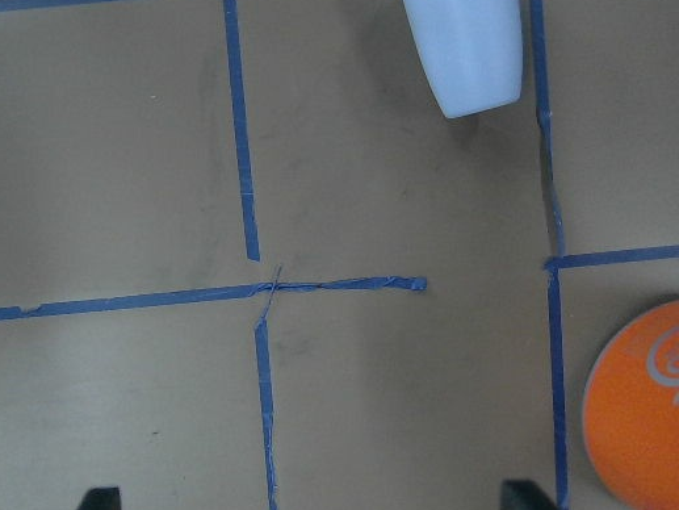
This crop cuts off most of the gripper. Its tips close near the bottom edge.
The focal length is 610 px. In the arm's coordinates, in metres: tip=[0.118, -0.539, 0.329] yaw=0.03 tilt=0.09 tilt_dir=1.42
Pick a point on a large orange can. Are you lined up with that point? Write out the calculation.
Large orange can: at (640, 408)
Spot straight below the gripper: (274, 340)
Error right in the picture ≈ 0.250 m
Error up in the picture ≈ -0.045 m
Picture right, in the arm's axes = (cos(yaw), sin(yaw)) = (cos(0.03), sin(0.03)) = (1.000, 0.030)
Picture up, in the arm's axes = (-sin(yaw), cos(yaw)) = (-0.030, 1.000)
Move = error right × picture right + error up × picture up = 0.250 × (1.000, 0.030) + (-0.045) × (-0.030, 1.000) = (0.251, -0.037) m
New position = tip + move = (0.118, -0.539) + (0.251, -0.037) = (0.369, -0.576) m
Distance to move = √(0.251² + (-0.037)²) = 0.254 m
Lined up (within 0.02 m)? 0.254 ≥ 0.02, so no
